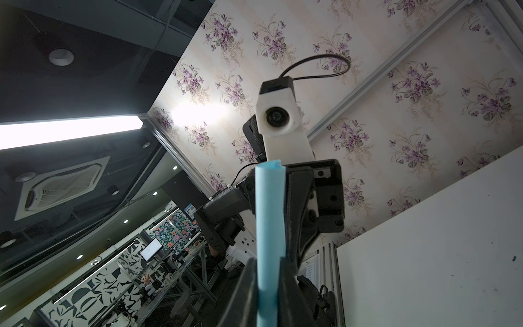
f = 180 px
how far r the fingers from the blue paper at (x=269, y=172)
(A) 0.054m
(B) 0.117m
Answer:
(A) 0.054m
